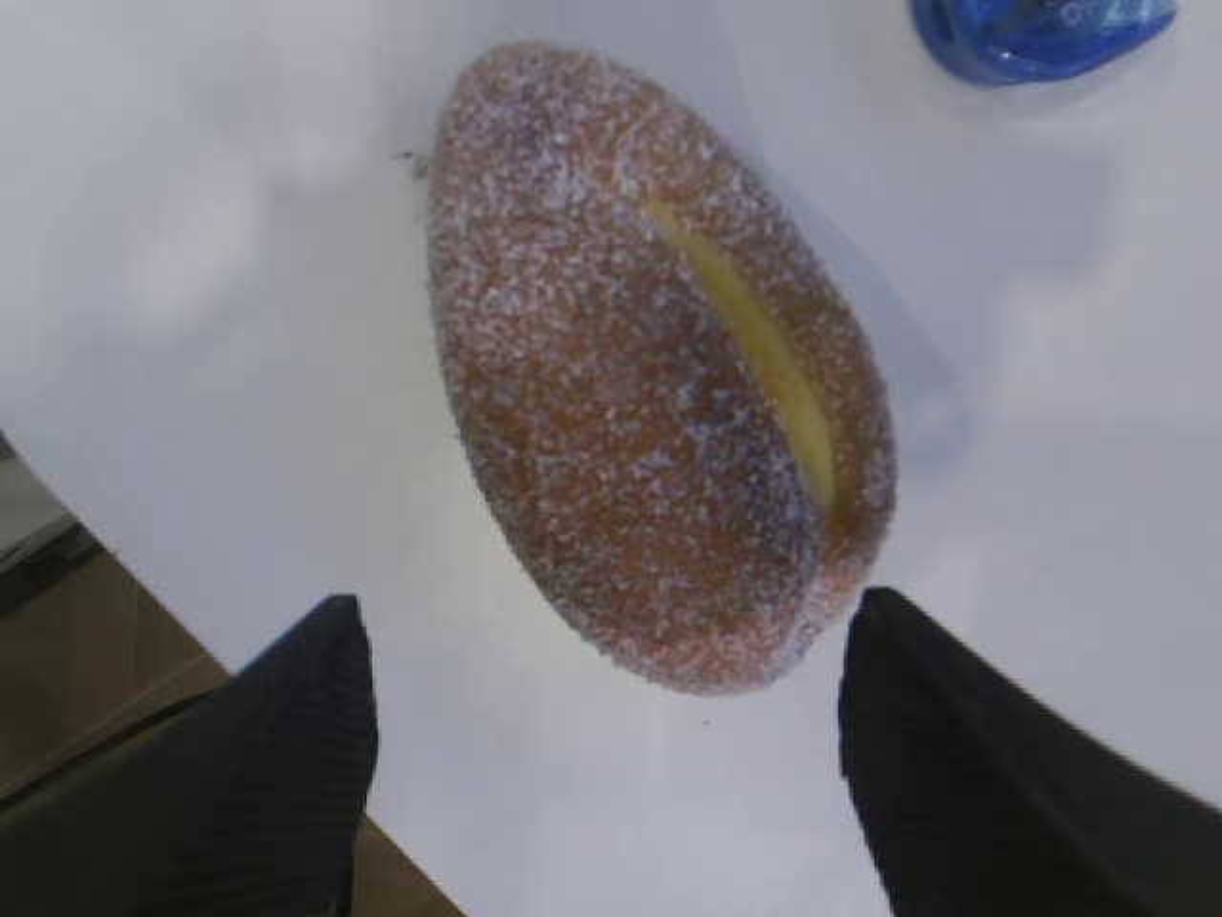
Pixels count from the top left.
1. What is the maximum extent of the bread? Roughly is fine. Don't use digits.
one hundred four millimetres
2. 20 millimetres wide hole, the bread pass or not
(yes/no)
no
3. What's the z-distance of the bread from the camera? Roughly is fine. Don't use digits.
one hundred twenty-four millimetres
